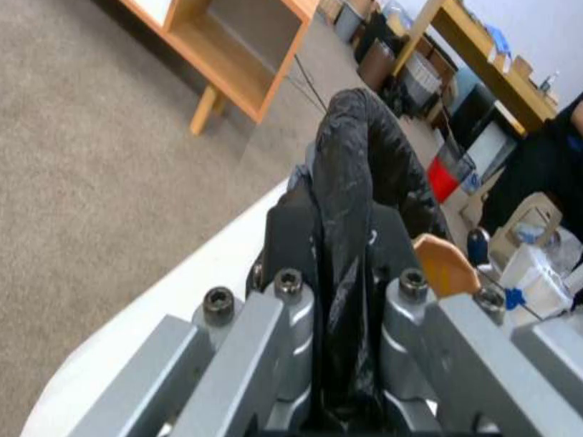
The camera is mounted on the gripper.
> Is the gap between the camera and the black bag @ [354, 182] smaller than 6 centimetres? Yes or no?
No.
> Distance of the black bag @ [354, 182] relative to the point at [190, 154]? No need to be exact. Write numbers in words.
Eighty-nine centimetres.
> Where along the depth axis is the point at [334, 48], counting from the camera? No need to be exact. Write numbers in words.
Two hundred eighty-one centimetres.
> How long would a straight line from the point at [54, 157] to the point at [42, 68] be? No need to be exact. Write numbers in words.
Twenty-two centimetres.
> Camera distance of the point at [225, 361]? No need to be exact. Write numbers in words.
Seven centimetres.
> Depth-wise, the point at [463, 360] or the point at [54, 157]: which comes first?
The point at [463, 360].
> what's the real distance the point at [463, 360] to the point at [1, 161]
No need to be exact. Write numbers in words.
Seventy-seven centimetres.
